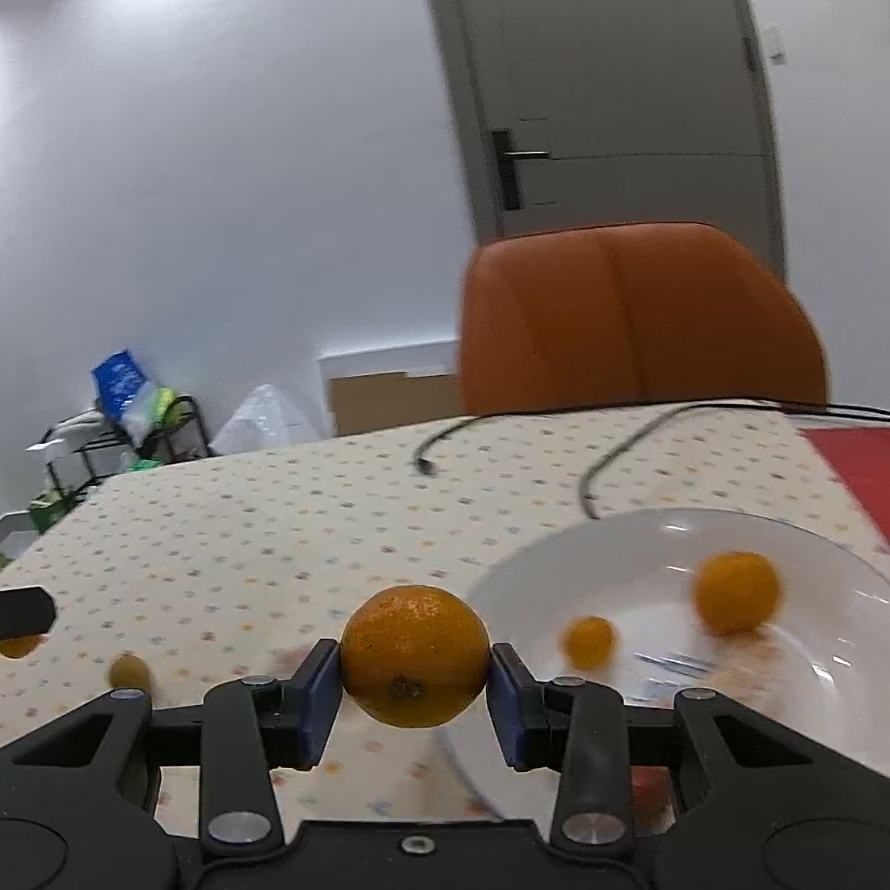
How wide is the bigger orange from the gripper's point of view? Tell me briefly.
Looks like 3.3 cm.

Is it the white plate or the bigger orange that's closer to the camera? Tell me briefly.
The bigger orange, I think.

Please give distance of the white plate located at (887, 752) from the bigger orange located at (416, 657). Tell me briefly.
roughly 18.1 cm

